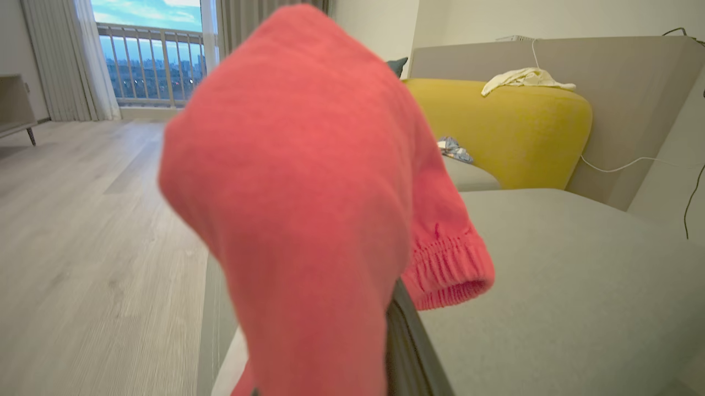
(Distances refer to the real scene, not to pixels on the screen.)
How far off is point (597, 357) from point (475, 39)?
2.056 meters

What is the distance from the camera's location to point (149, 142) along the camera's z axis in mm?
2216

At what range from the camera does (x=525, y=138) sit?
1019 millimetres

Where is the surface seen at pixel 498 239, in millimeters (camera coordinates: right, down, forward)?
(271, 76, 504)

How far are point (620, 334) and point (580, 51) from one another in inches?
46.99

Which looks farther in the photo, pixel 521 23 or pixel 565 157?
pixel 521 23

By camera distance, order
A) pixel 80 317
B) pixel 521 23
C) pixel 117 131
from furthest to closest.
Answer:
pixel 117 131
pixel 521 23
pixel 80 317

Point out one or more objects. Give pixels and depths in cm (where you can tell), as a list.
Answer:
- yellow cushion [507,127]: 106.9 cm
- cloth [309,193]

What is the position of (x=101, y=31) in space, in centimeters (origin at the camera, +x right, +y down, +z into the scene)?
(-265.1, -176.7, 276.3)

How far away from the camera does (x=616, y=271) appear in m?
0.453

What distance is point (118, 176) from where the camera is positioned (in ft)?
4.990

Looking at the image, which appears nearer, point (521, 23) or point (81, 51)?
point (521, 23)

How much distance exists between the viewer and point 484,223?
0.562 m

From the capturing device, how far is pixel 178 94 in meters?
3.318

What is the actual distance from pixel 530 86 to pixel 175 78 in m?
3.697

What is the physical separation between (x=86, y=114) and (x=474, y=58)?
144.33 inches

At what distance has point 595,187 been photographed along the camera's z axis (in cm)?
103.6

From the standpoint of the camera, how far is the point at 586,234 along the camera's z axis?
1.861 ft
